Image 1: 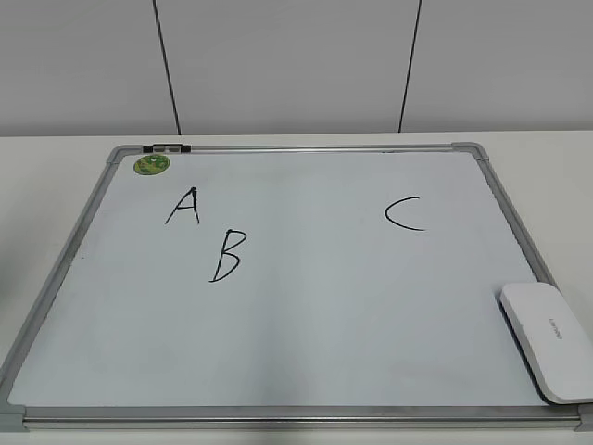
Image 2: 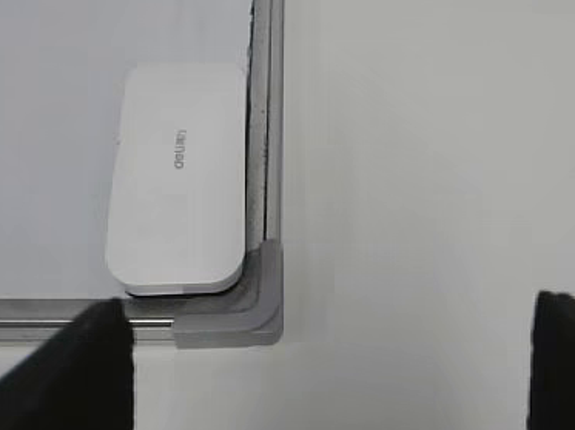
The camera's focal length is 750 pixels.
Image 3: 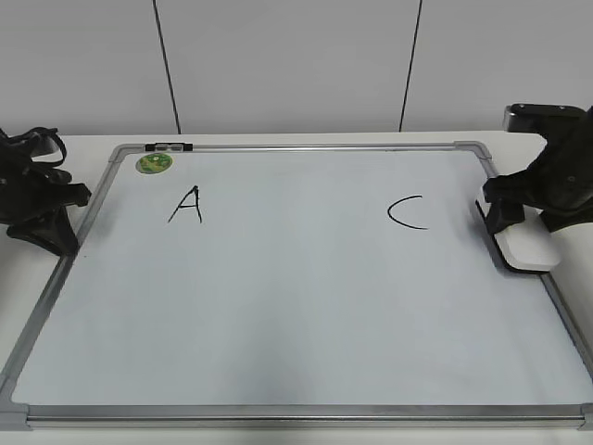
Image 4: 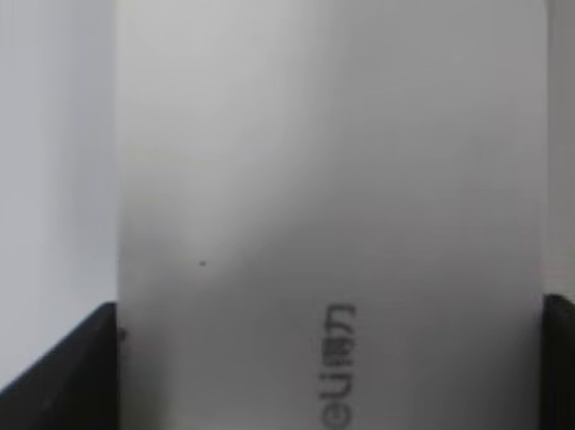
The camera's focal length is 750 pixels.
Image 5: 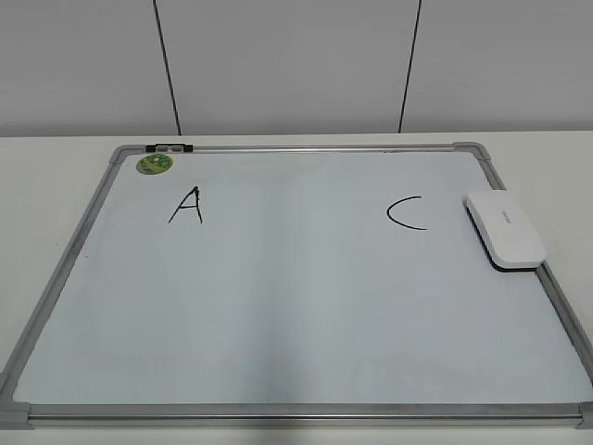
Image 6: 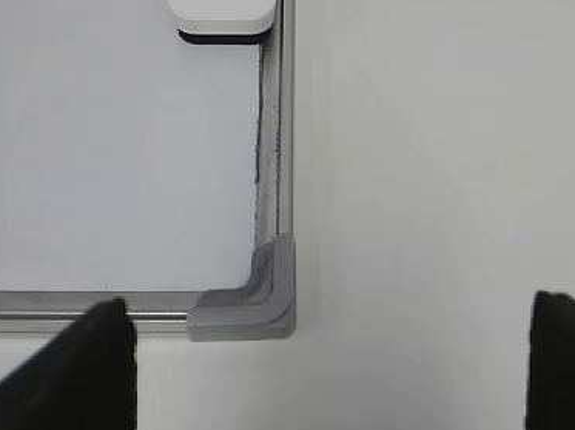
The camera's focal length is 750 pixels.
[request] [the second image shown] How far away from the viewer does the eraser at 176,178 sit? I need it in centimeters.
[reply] 35.3 cm
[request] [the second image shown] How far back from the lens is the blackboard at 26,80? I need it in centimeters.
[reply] 42.3 cm
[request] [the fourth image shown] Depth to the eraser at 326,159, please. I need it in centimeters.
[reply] 10.8 cm
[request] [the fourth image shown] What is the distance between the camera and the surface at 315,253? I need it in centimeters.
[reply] 10.8 cm
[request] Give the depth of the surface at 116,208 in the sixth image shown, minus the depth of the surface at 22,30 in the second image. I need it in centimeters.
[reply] -7.0 cm
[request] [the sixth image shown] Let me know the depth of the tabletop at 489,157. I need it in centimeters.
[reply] 40.3 cm
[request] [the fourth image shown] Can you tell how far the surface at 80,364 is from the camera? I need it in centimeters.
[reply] 9.7 cm
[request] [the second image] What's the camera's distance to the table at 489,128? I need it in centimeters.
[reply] 41.3 cm
